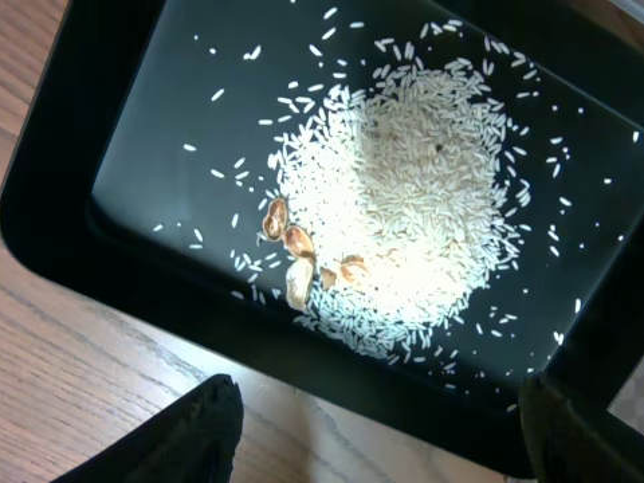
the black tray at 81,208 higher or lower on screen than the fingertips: Higher.
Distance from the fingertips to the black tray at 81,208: 7.2 inches.
